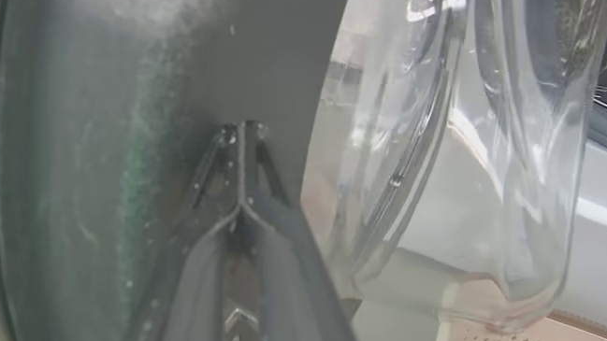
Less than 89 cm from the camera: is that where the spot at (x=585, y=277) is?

Yes.

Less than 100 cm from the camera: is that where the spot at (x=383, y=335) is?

Yes.

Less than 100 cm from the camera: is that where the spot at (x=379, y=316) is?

Yes.

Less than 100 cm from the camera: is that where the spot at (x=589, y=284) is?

Yes.

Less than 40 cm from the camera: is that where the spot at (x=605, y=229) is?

No.

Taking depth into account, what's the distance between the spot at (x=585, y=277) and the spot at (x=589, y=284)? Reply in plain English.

Straight-line distance, the spot at (x=585, y=277) to the spot at (x=589, y=284): 0.012 m.

